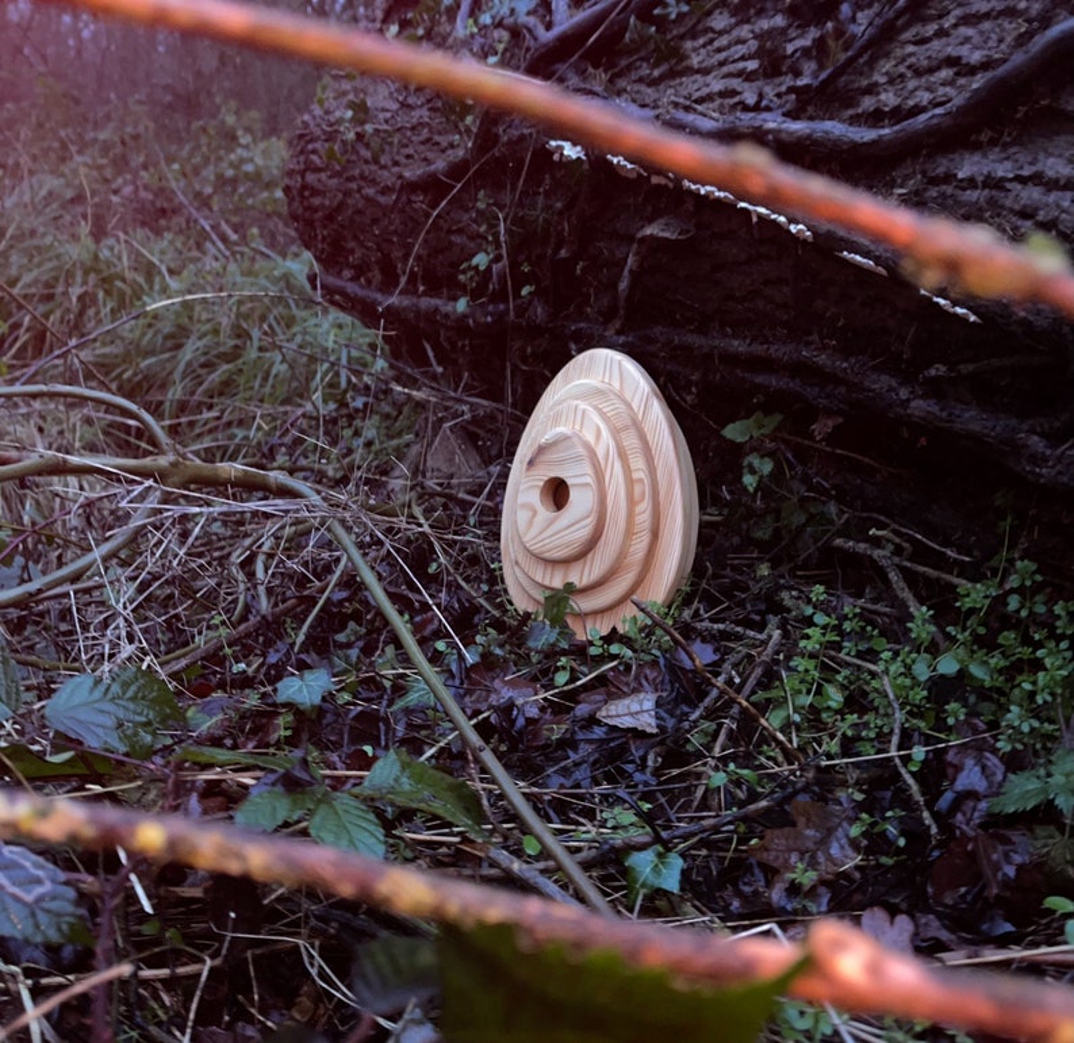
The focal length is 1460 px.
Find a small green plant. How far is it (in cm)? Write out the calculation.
Position in the image: (752, 434)
Endpoints: (754, 491), (755, 413)
Span in the image = √((755 − 754)² + (491 − 413)²) = 78 px
Actual span ≈ 7.0 cm
Distance from the camera = focal length × actual span / span in the image = 1460 × 7.0 / 78 = 131.0 cm
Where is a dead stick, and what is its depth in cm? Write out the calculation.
Position in the image: (721, 685)
Endpoints: (631, 598), (801, 762)
Span in the image = √((801 − 631)² + (762 − 598)²) = 236 px
Actual span ≈ 17.8 cm
Distance from the camera = focal length × actual span / span in the image = 1460 × 17.8 / 236 = 110.1 cm
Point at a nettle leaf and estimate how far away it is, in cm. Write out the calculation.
Position in the image: (115, 710)
Endpoints: (45, 708), (181, 713)
Span in the image = √((181 − 45)² + (713 − 708)²) = 136 px
Actual span ≈ 8.9 cm
Distance from the camera = focal length × actual span / span in the image = 1460 × 8.9 / 136 = 95.5 cm
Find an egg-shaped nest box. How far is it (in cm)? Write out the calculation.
Position in the image: (601, 497)
Endpoints: (585, 635), (612, 351)
Span in the image = √((612 − 585)² + (635 − 351)²) = 285 px
Actual span ≈ 25.5 cm
Distance from the camera = focal length × actual span / span in the image = 1460 × 25.5 / 285 = 130.6 cm
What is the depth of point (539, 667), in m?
1.254
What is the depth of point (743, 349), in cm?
127.7
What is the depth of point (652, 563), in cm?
126.4
